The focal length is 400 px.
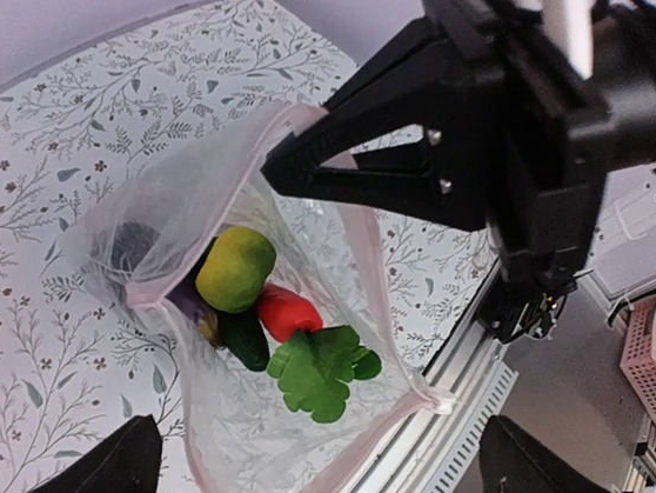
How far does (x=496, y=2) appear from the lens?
0.095 metres

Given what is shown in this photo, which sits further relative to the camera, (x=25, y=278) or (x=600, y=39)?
(x=25, y=278)

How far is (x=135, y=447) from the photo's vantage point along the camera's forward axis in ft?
0.263

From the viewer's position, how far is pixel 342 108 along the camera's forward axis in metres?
0.121

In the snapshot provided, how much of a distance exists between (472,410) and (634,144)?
1.546 ft

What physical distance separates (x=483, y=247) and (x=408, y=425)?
1.019ft

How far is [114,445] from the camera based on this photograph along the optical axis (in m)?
0.074

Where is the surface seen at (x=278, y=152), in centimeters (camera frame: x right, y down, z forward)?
(-1.8, -3.4, 14.0)

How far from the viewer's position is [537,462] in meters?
0.068

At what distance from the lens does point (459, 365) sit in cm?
50.5

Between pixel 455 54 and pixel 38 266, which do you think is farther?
pixel 38 266

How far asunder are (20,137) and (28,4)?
0.203 meters

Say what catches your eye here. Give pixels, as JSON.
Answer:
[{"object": "zipper", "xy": [375, 286]}, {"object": "food", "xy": [286, 314]}]

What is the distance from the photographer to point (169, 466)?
13.52 inches

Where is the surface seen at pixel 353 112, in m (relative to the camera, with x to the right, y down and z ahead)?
(0.008, -0.040, 0.116)

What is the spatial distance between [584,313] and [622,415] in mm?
223

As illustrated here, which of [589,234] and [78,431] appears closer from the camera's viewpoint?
[589,234]

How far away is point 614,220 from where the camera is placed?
1.255 feet
